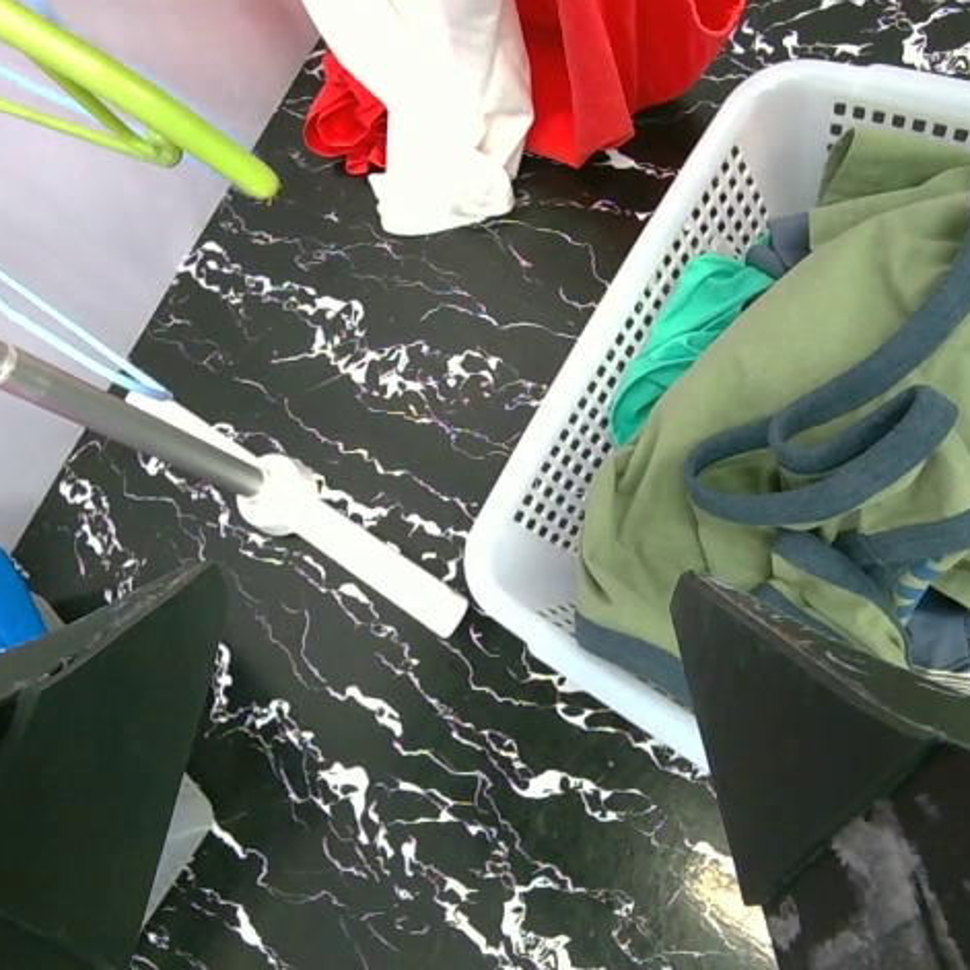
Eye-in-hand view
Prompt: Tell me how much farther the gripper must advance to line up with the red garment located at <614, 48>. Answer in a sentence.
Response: The approach depth from the fingertips to the red garment located at <614, 48> is about 42.0 cm.

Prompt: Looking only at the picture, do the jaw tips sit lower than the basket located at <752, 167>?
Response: Yes.

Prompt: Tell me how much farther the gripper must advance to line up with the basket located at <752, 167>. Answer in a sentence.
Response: The approach depth from the fingertips to the basket located at <752, 167> is about 36.3 cm.

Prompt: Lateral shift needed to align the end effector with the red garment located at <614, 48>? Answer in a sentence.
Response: The horizontal offset in the image from the tool tip to the red garment located at <614, 48> is 9.3 cm right.

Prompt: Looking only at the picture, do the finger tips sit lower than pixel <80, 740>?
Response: No.

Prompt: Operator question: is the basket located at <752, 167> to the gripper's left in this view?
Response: no

